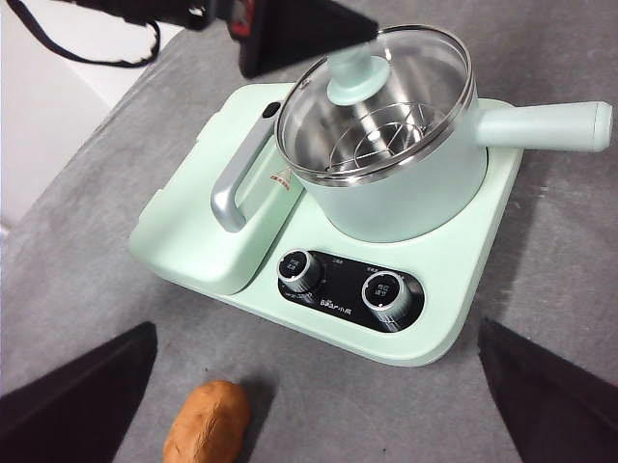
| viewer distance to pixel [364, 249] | 0.367 meters |
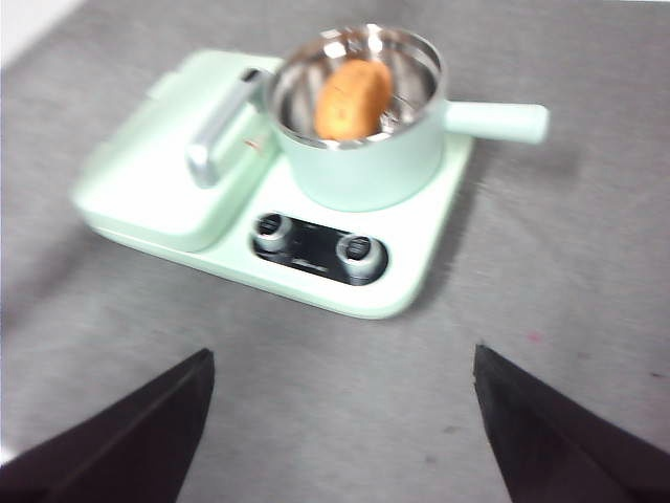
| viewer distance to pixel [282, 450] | 0.375 meters |
